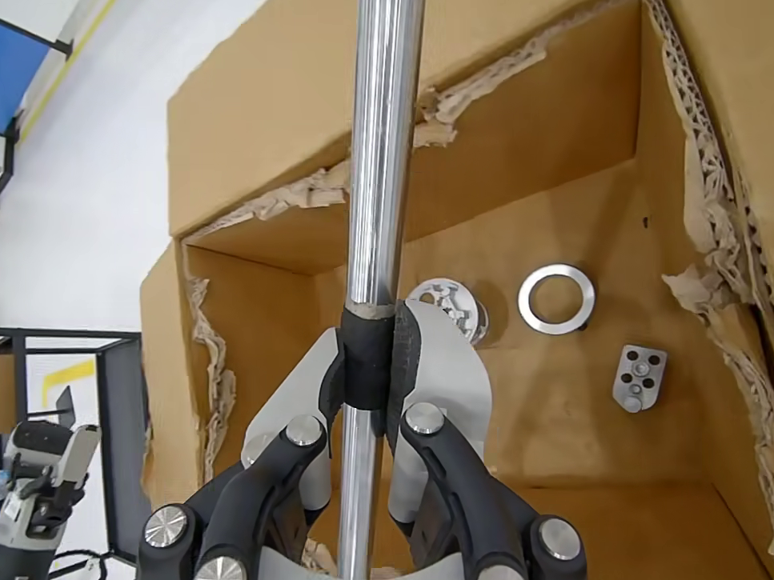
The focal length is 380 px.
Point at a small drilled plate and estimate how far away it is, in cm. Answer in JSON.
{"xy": [638, 378], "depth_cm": 24.2}
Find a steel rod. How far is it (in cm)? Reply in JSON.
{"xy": [388, 115], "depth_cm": 9.6}
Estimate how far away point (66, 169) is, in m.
2.587
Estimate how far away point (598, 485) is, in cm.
25.9
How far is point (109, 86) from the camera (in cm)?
227.9
